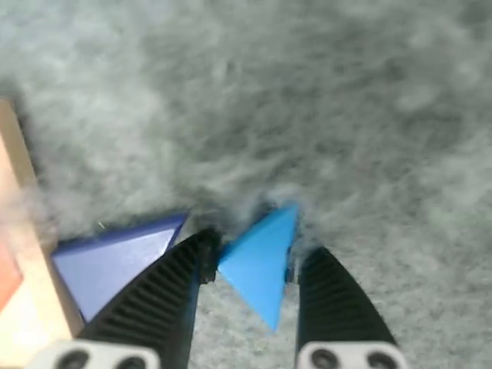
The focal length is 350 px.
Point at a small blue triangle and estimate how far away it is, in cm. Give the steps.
Pixel: (254, 261)
Edges: (222, 256), (286, 268)
Size in pixels = sqrt((286 - 222)**2 + (268 - 256)**2) = 65 px
Physical size ~ 2.2 cm
Depth = focal length * physical size / size in pixels = 350 * 2.2 / 65 = 11.8 cm
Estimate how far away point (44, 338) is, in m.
0.14
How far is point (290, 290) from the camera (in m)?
0.13
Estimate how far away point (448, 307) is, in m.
0.13
